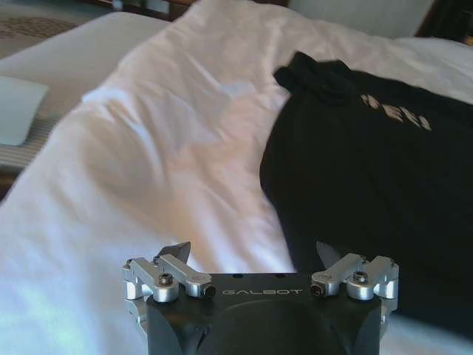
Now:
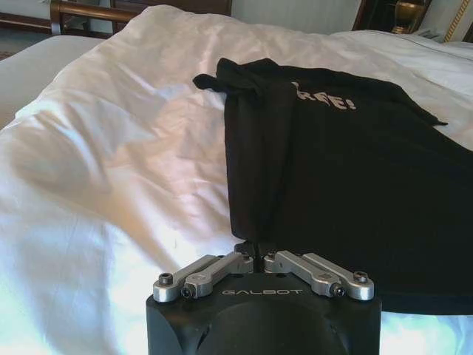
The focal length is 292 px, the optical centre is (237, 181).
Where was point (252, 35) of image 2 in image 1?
[315, 33]
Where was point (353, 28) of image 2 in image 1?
[417, 33]
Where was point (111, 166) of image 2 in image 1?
[175, 170]
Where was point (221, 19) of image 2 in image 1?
[283, 11]
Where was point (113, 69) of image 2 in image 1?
[181, 60]
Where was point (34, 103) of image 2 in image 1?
[104, 91]
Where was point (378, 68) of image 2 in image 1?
[452, 85]
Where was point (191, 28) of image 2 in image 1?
[253, 18]
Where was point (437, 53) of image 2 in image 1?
out of view
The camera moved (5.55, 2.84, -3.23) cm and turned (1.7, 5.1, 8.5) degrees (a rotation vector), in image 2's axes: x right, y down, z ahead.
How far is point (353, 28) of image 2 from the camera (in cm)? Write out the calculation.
Match in image 1: (417, 33)
Lens distortion: small
With the camera's turn undone = (417, 33) rotated by (-1.7, -5.1, -8.5) degrees = (359, 29)
Parallax in x = 359 - 353 = 6 px, too small to triangulate
Estimated depth ≈ 348.8 cm
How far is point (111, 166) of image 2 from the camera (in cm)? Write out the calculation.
Match in image 1: (175, 170)
Lens distortion: small
With the camera's turn undone = (175, 170) rotated by (-1.7, -5.1, -8.5) degrees = (147, 190)
Parallax in x = 147 - 111 = 36 px
Pixels from centre = 147 - 237 = -90 px
Depth = (focal length × move right - pixels from centre × move ahead) / parallax = (292 × 5.55 - (-90) × (-3.23)) / 36 = (1620.6 - 290.7) / 36 = 1329.9 / 36 = 36.9 cm
